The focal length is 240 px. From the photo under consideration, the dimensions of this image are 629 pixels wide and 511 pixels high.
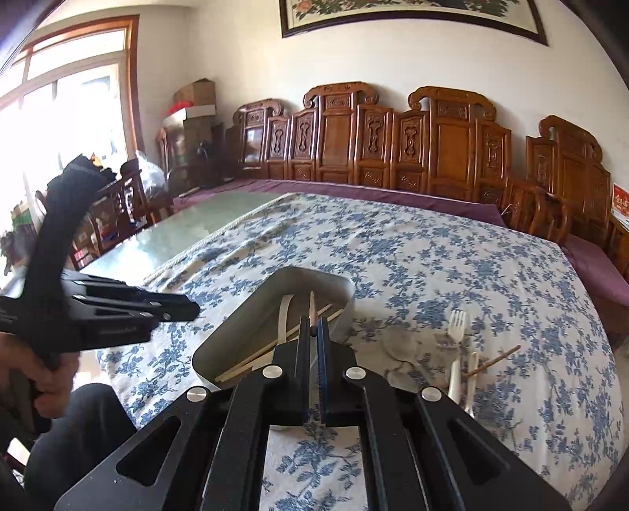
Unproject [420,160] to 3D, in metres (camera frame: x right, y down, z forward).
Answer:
(0.597, -0.584, 1.164)

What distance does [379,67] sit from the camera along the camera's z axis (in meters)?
1.065

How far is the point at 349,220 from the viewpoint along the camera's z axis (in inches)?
25.05

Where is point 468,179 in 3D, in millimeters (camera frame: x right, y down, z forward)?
(839, -463, 1054)

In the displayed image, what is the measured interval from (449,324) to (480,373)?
0.093 metres

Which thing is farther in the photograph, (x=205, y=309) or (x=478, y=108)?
(x=478, y=108)

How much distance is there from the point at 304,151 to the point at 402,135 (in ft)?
2.183

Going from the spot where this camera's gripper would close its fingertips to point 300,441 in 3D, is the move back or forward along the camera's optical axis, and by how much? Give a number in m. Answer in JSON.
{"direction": "forward", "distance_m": 0.063}

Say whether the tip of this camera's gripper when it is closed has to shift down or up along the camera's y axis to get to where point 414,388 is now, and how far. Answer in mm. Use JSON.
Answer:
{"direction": "down", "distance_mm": 102}

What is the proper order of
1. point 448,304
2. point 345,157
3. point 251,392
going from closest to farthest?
point 251,392 → point 448,304 → point 345,157

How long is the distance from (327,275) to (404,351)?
0.147m

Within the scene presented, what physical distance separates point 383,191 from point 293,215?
0.735 meters

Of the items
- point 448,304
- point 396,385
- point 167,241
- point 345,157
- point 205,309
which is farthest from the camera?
point 345,157

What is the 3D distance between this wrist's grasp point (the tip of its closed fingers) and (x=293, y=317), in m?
0.213

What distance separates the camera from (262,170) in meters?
1.728

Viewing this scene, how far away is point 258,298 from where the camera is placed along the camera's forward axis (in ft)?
1.065

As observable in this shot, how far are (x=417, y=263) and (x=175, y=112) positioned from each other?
221.6cm

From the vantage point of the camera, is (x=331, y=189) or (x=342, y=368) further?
(x=331, y=189)

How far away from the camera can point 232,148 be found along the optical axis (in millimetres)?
1820

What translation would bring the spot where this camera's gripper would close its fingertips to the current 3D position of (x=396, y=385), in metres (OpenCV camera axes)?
(0.093, 0.099, 0.110)

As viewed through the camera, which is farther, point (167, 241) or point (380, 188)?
point (380, 188)

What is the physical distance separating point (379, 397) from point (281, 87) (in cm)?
193.9

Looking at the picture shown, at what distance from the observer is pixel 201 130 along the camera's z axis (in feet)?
5.536

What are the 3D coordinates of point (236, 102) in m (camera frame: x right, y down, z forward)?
(-0.653, -1.394, 1.659)

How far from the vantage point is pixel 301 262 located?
47.1 cm

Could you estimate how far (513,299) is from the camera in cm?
32.1

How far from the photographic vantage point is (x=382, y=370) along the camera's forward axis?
0.258 metres
